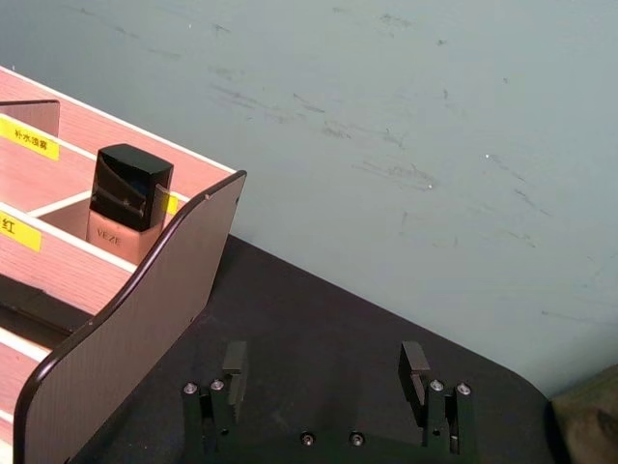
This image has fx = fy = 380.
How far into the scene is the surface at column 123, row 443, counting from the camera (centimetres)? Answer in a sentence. Along the camera's viewing axis, the surface at column 123, row 443 is 22.7 cm out.
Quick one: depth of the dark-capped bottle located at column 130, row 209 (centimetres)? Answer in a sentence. Looking through the camera, the dark-capped bottle located at column 130, row 209 is about 22.7 cm away.
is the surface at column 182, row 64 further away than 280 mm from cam Yes.
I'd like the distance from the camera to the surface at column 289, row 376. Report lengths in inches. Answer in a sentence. The range from the camera to the surface at column 289, row 376 is 12.4 in.
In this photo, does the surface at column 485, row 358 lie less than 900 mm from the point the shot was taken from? Yes.
